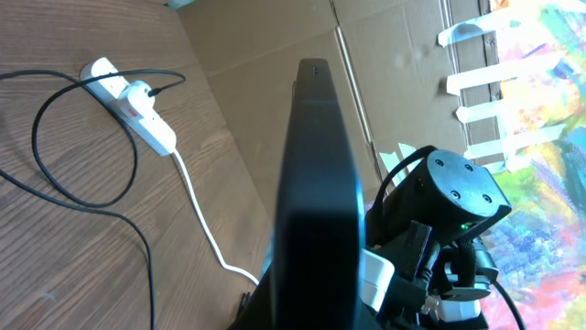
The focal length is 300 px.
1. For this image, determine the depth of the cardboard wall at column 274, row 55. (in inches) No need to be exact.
Its depth is about 37 in.
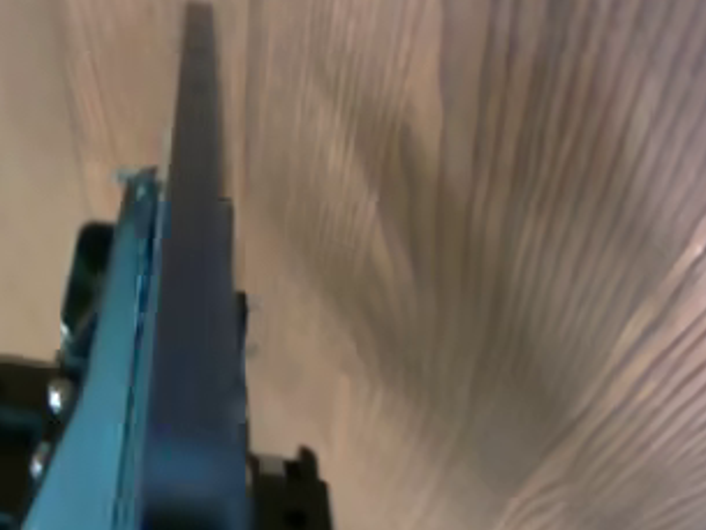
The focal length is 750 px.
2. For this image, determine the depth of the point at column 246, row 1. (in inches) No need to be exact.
Its depth is about 14 in.
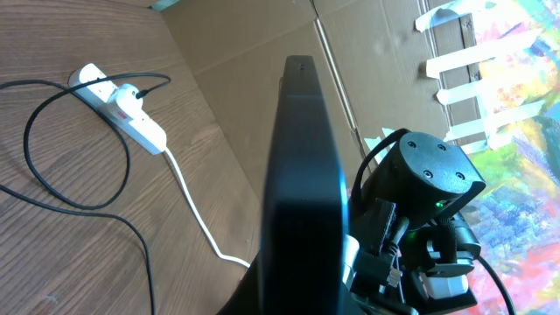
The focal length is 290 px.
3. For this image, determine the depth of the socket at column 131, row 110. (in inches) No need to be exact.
Its depth is about 20 in.
